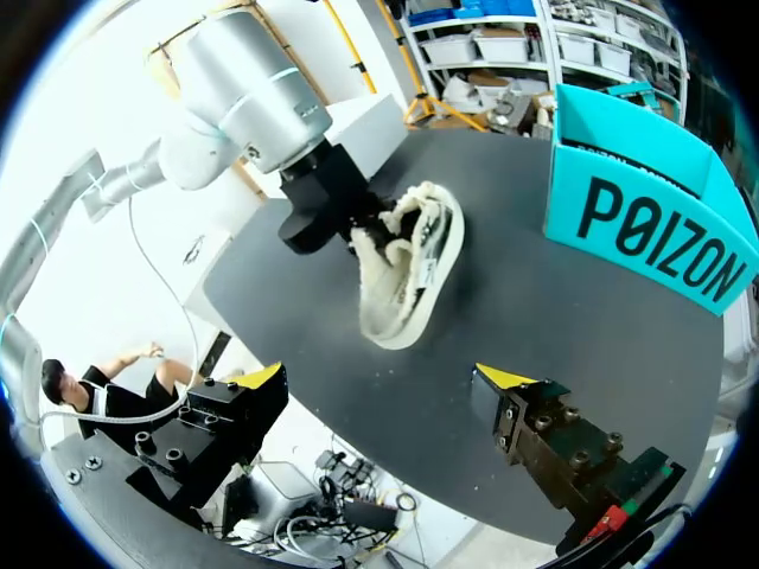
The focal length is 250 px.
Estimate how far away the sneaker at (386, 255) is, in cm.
30.4
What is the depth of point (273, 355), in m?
0.38
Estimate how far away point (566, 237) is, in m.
0.28
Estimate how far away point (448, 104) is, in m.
2.01
